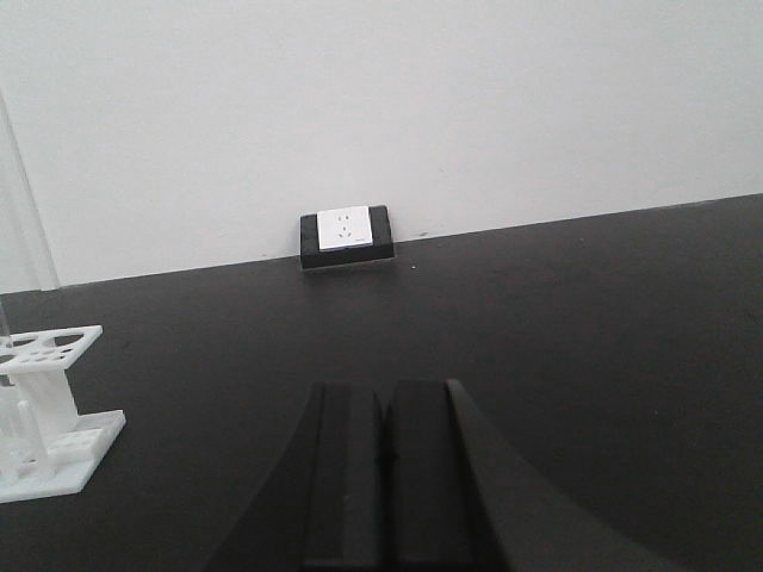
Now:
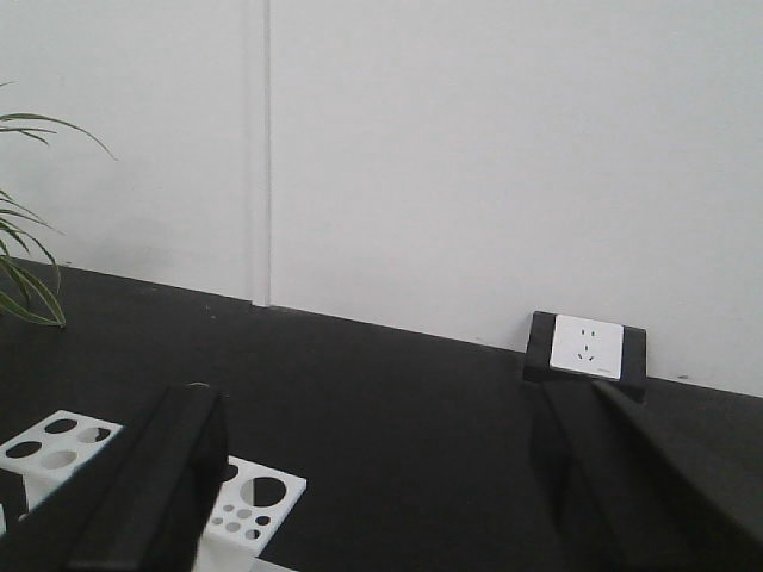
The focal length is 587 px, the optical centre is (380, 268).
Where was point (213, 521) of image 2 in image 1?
[21, 361]
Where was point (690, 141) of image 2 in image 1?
[369, 46]
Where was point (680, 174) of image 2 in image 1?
[370, 74]
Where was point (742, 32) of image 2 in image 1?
out of view
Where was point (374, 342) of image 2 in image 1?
[170, 283]
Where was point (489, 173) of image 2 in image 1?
[226, 108]
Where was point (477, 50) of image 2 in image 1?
out of view
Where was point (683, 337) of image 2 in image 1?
[414, 203]
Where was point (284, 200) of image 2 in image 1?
[42, 181]
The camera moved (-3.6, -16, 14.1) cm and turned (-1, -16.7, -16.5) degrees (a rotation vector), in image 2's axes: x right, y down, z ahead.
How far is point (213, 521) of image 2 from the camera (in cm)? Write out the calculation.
Match in image 1: (21, 361)
Lens distortion: small
With the camera's turn undone = (21, 361) rotated by (1, 16.7, 16.5) degrees = (216, 270)
Disparity in y = 270 - 521 = -251 px
Pixels from centre = 270 - 268 = 2 px
Depth = (focal length * move down - pixels from centre * move ahead) / disparity = (587 * (-16) - 2 * 14.1) / (-251) = (-9392 - 28.2) / (-251) = -9420.2 / (-251) = 37.5 cm
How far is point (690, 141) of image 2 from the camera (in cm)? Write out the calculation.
Match in image 1: (369, 46)
Lens distortion: small
With the camera's turn undone = (369, 46) rotated by (1, 16.7, 16.5) degrees = (613, 54)
Disparity in y = 54 - 141 = -87 px
Pixels from centre = 54 - 268 = -214 px
Depth = (focal length * move down - pixels from centre * move ahead) / disparity = (587 * (-16) - (-214) * 14.1) / (-87) = (-9392 - (-3017.4)) / (-87) = -6374.6 / (-87) = 73.3 cm
